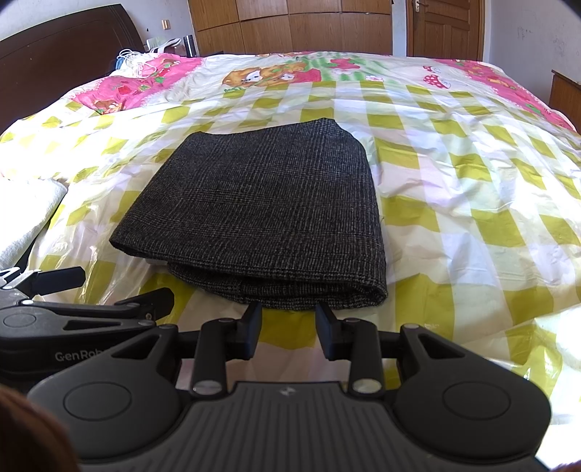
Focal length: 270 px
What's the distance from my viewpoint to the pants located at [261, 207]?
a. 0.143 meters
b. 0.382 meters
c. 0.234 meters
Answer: c
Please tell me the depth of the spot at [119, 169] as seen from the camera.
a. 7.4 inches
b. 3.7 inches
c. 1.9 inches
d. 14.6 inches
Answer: d
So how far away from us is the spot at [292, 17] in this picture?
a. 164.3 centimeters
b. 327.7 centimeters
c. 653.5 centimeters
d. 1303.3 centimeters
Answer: a
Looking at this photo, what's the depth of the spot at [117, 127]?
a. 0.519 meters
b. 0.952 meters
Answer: a
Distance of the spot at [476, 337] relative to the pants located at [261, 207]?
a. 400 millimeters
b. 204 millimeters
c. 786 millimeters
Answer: b
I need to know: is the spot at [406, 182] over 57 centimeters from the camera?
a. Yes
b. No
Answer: b
